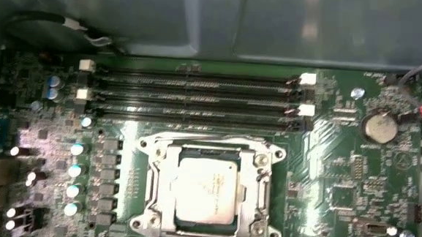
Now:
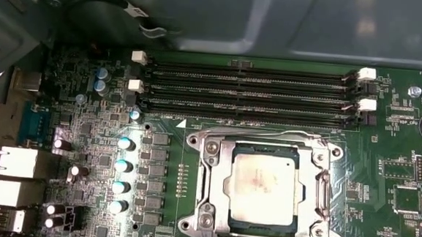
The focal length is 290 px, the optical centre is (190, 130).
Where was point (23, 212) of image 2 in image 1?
out of view
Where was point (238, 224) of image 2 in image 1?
[184, 223]
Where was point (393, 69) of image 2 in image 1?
[340, 71]
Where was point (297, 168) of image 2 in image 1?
[238, 171]
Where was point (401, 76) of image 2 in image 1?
[346, 77]
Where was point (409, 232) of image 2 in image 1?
[343, 228]
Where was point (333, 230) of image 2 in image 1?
[273, 226]
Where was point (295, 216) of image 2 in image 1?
[236, 215]
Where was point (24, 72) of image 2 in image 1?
out of view
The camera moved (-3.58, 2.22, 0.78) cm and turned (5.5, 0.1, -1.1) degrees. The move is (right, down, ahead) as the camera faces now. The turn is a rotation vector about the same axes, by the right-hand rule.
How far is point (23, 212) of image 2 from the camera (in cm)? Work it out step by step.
Match in image 1: out of view, so can't triangulate
Estimated depth: about 17.7 cm
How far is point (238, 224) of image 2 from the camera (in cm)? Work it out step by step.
Match in image 1: (184, 223)
Lens distortion: small
Without the rotation = (184, 223) rotated by (-5.5, -0.1, 1.1) degrees = (181, 255)
Parallax in x = 181 - 238 = -57 px
Pixels from centre = 181 - 190 = -9 px
Depth = (focal length * move right - pixels from centre * move ahead) / parallax = (290 * (-3.58) - (-9) * 0.78) / (-57) = (-1038.2 - (-7.02)) / (-57) = -1031.18 / (-57) = 18.1 cm
